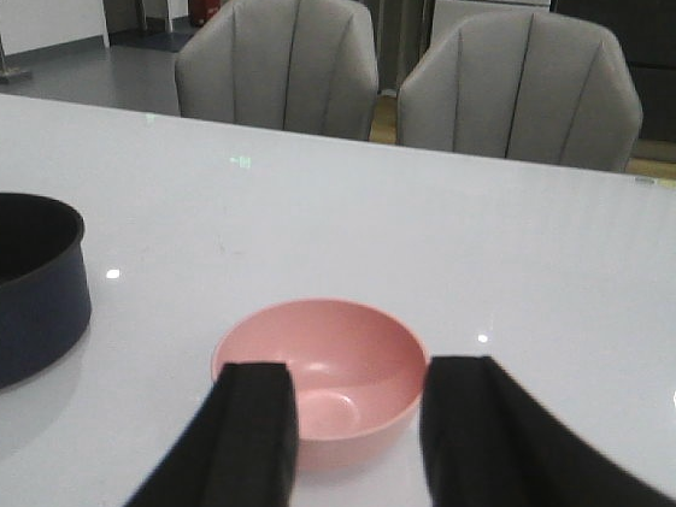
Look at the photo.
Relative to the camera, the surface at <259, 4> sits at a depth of 139.9cm.
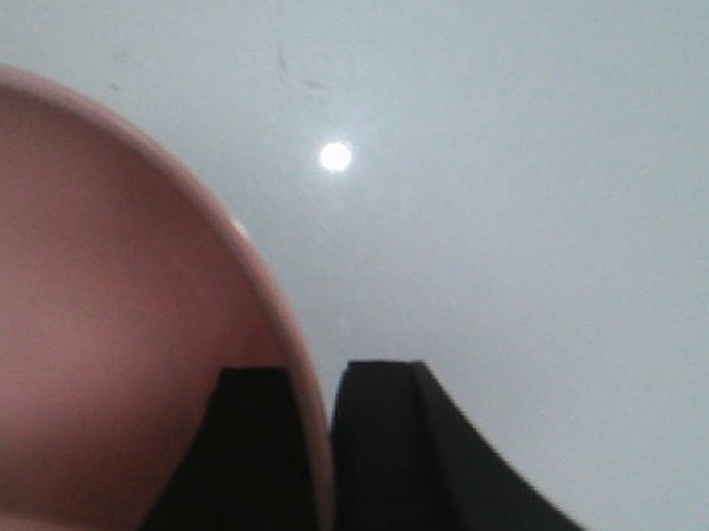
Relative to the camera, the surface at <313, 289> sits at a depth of 29.8cm.
